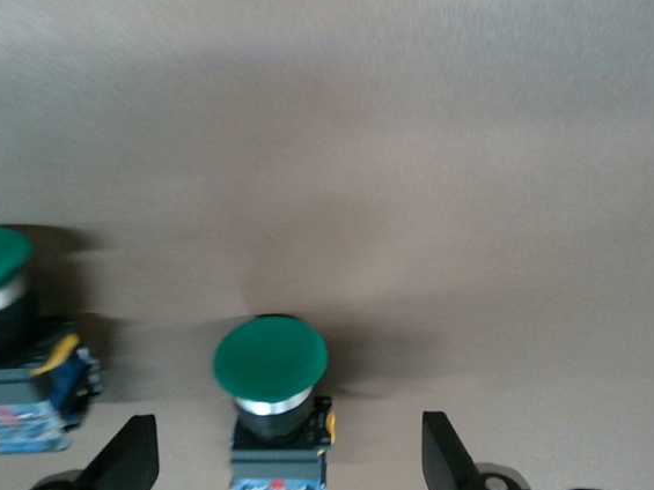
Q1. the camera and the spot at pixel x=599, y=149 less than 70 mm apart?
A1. No.

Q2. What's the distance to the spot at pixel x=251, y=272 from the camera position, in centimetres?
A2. Looks like 15.8 cm.

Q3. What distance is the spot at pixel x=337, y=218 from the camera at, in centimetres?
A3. Roughly 15.0 cm.

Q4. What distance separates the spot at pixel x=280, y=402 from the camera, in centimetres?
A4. It's roughly 14.4 cm from the lens.

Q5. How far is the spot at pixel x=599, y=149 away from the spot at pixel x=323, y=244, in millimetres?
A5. It's about 92 mm.

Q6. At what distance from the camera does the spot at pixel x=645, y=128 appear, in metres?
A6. Approximately 0.138 m.

